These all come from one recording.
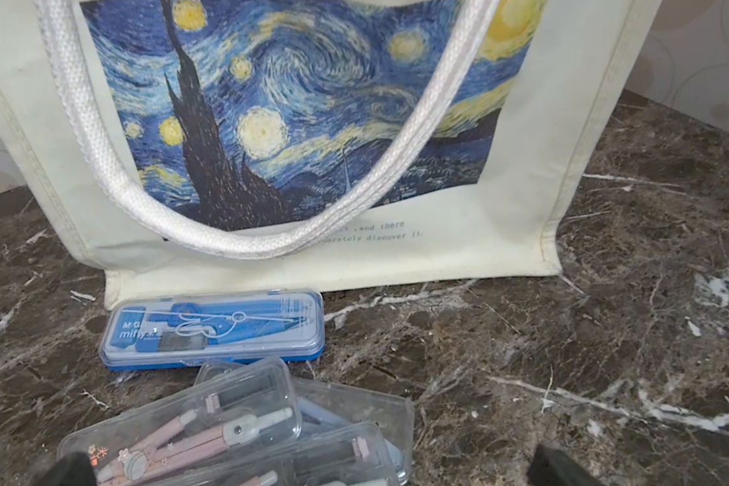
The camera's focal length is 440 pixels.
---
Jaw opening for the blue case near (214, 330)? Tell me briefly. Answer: Something like 4.6 centimetres.
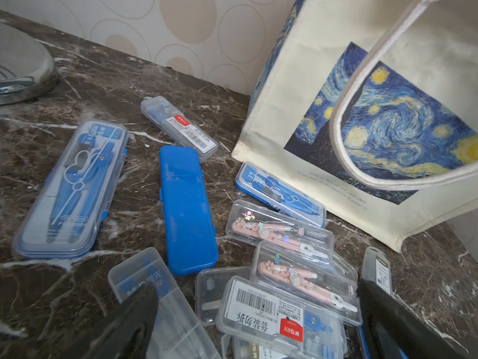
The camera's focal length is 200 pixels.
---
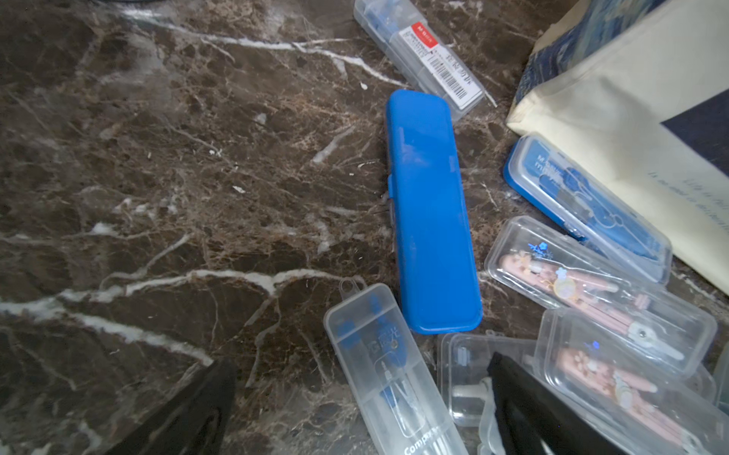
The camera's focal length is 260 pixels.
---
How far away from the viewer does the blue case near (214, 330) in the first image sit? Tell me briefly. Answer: Approximately 30.8 centimetres.
